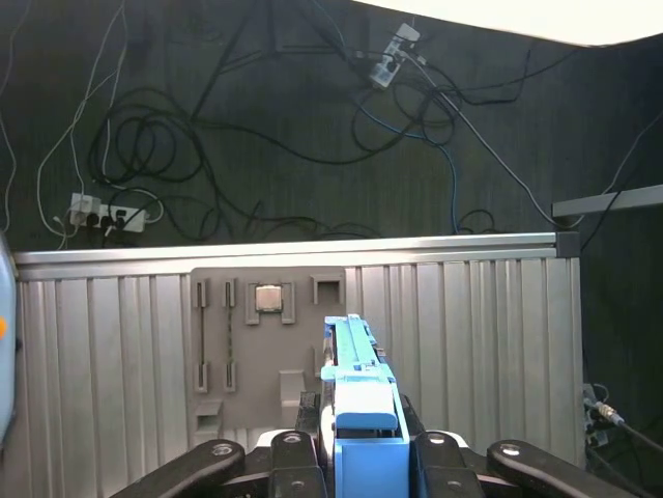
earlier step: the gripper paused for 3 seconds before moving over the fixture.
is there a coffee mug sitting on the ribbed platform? no, there's no coffee mug on it.
Distance of the spot at 280,62 from the lens? [cm] Just the number. 135.5
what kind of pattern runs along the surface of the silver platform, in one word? grooves
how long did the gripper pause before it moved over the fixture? 3 seconds
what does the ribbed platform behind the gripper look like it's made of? it looks like it's made of silvery metal, probably aluminum.
What depth does the camera see the spot at 228,142 at? [cm] Just the number. 134.5
